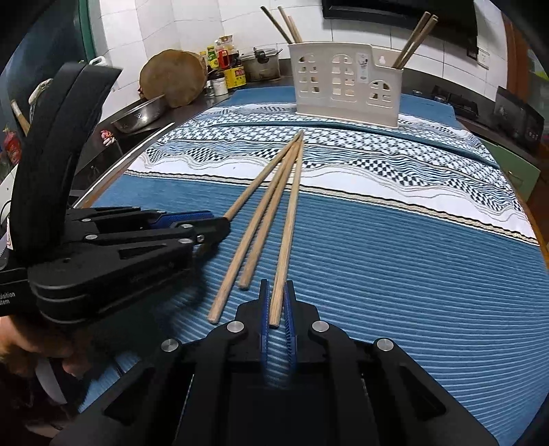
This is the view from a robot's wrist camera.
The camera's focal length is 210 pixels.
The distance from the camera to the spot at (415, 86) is 75.5 cm.
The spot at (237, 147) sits 28.3 cm from the camera.
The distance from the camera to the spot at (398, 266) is 13.2 cm.
